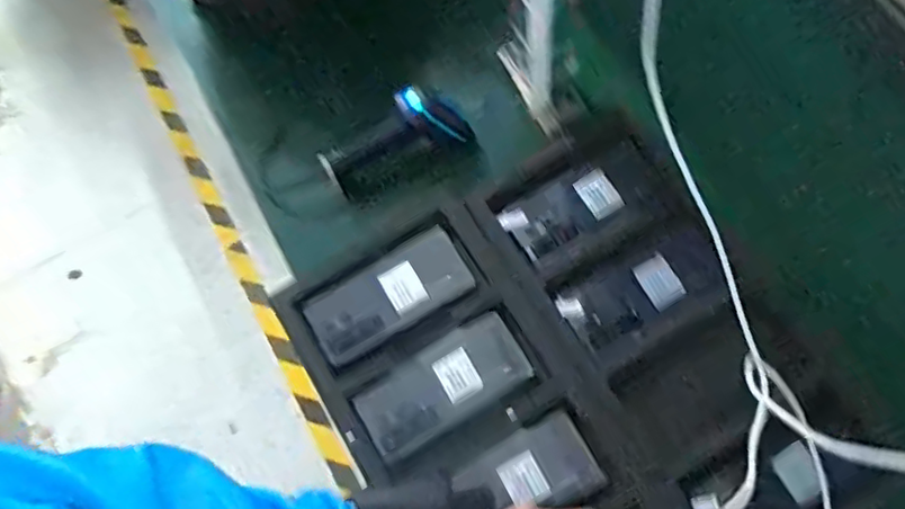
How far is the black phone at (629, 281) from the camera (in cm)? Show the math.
Edge pixels: (568, 324), (713, 254)
Real size across the view ≈ 16.8 cm
Apparent size = √((713 − 568)² + (324 − 254)²) = 161 px
Focal length ≈ 700 px
Distance = focal length × real size ÷ apparent size = 700 × 16.8 ÷ 161 = 73.0 cm
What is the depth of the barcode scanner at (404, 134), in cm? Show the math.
Edge pixels: (321, 167), (455, 107)
Real size across the view ≈ 16.5 cm
Apparent size = √((455 − 321)² + (167 − 107)²) = 147 px
Distance = focal length × real size ÷ apparent size = 700 × 16.5 ÷ 147 = 78.6 cm
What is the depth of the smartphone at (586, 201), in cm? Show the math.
Edge pixels: (504, 230), (645, 161)
Real size across the view ≈ 17.3 cm
Apparent size = √((645 − 504)² + (230 − 161)²) = 157 px
Distance = focal length × real size ÷ apparent size = 700 × 17.3 ÷ 157 = 77.1 cm
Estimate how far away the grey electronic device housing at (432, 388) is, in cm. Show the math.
Edge pixels: (367, 432), (515, 339)
Real size across the view ≈ 17.3 cm
Apparent size = √((515 − 367)² + (432 − 339)²) = 175 px
Distance = focal length × real size ÷ apparent size = 700 × 17.3 ÷ 175 = 69.2 cm
